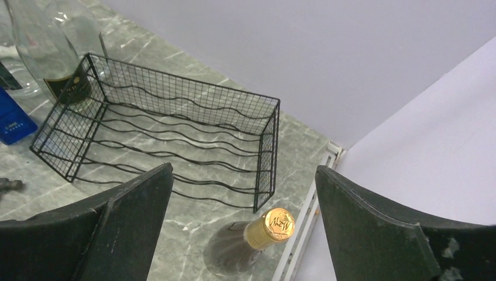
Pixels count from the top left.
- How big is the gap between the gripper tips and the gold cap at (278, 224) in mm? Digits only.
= 92
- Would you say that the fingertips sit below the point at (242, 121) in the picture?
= yes
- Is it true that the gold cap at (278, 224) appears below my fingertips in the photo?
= yes
